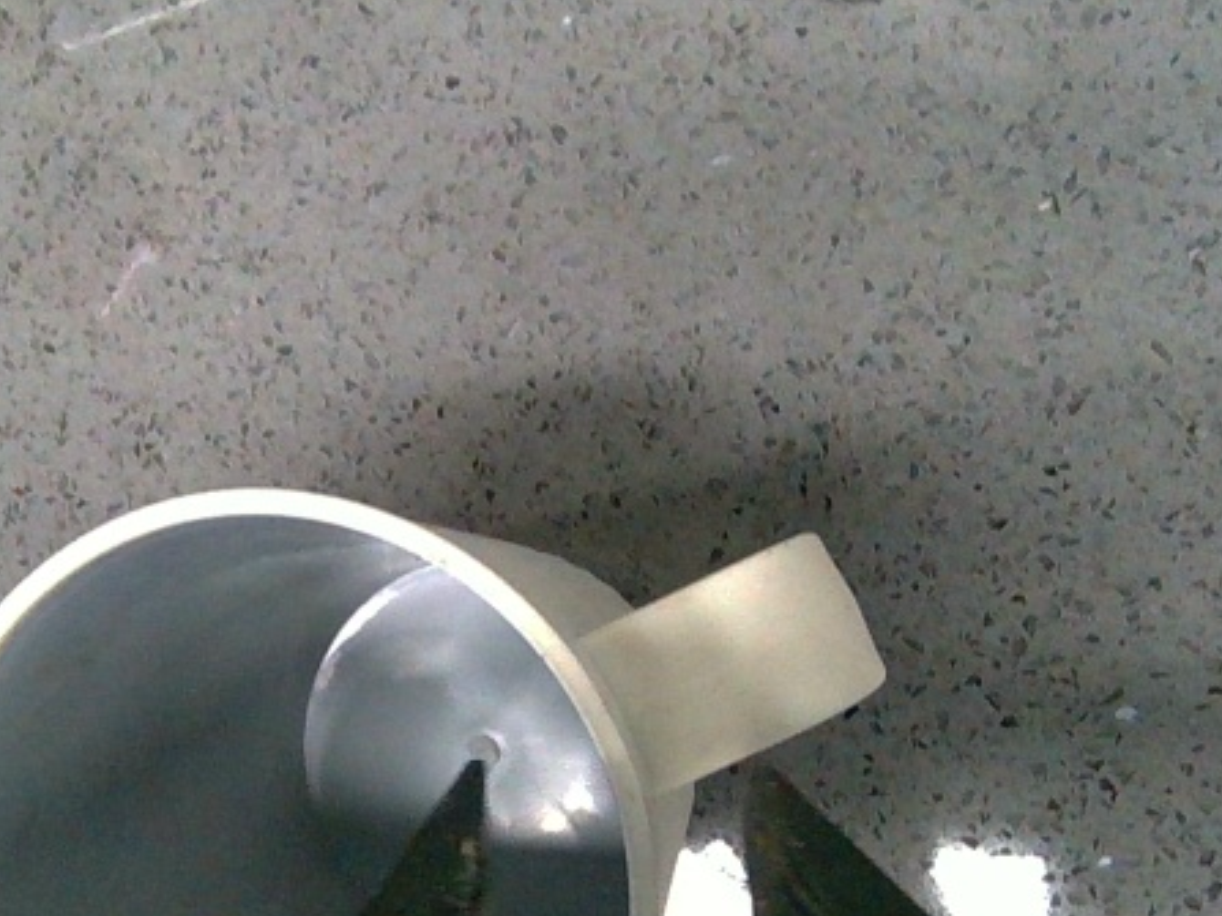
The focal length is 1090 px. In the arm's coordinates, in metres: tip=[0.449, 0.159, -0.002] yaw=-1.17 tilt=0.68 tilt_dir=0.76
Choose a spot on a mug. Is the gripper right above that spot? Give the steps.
Mug: at (195, 734)
Where the gripper would land: (590, 787)
Offset right in the picture ≈ -0.068 m
Offset up in the picture ≈ -0.001 m
Picture right, in the arm's axes = (cos(yaw), sin(yaw)) = (cos(-1.17), sin(-1.17)) = (0.390, -0.921)
Picture up, in the arm's axes = (-sin(yaw), cos(yaw)) = (0.921, 0.390)
Move = offset right × picture right + offset up × picture up = -0.068 × (0.390, -0.921) + (-0.001) × (0.921, 0.390) = (-0.027, 0.062) m
Target = tip + move = (0.449, 0.159) + (-0.027, 0.062) = (0.422, 0.221) m
Distance to move = √((-0.027)² + 0.062²) = 0.068 m
Lined up (within 0.02 m)? 0.068 ≥ 0.02, so no
